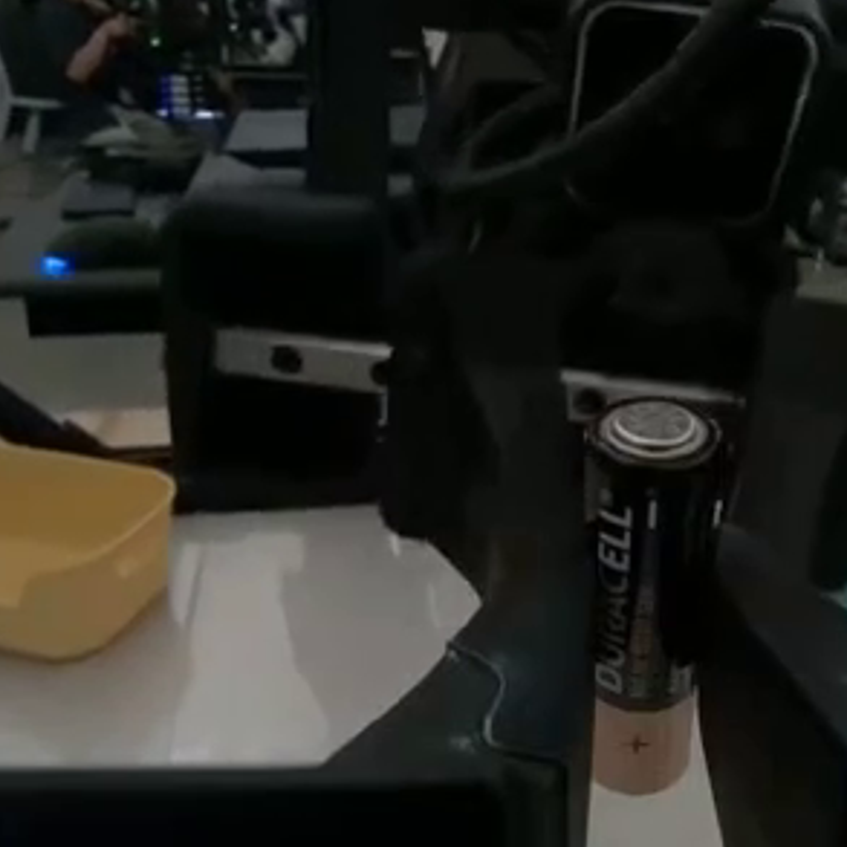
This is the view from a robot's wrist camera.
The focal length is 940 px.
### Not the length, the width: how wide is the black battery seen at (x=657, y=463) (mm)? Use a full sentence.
The real-world width of the black battery seen at (x=657, y=463) is close to 12 mm.

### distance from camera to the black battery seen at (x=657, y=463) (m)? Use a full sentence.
The depth of the black battery seen at (x=657, y=463) is 0.090 m.

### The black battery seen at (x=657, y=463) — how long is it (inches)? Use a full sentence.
At full length, the black battery seen at (x=657, y=463) measures close to 1.3 in.

